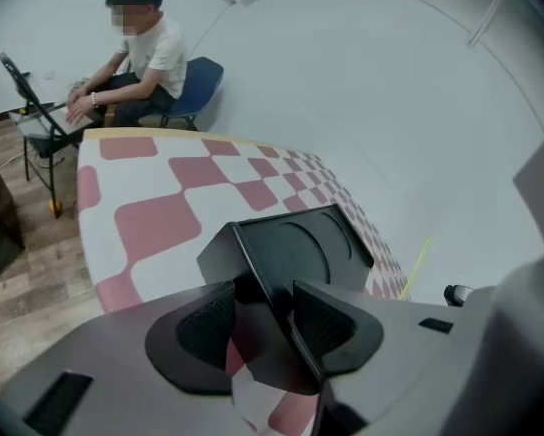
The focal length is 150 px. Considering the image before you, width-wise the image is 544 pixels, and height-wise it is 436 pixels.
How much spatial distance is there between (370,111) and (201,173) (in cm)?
94.8

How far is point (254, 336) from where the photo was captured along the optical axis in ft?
0.366

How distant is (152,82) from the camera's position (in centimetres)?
44.5

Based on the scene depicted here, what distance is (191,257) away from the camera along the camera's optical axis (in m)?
0.148

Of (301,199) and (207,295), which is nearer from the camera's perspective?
(207,295)

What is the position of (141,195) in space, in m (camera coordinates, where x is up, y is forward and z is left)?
(0.024, 0.141, 0.152)

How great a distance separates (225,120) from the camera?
3.963 ft

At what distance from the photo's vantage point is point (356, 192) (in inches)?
32.58

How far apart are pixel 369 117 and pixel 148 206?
102.2 centimetres

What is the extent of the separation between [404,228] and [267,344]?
983 mm

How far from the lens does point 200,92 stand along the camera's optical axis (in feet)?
2.934

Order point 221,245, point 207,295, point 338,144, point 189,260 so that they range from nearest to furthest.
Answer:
point 207,295 < point 221,245 < point 189,260 < point 338,144

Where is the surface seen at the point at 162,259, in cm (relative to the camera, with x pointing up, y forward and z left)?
(-4.3, 12.7, 10.7)

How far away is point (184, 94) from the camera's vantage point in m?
0.856

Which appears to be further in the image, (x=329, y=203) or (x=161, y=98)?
(x=161, y=98)

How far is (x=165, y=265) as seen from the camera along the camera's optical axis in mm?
126

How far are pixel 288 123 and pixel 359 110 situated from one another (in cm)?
46.4

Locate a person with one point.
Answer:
(140, 50)
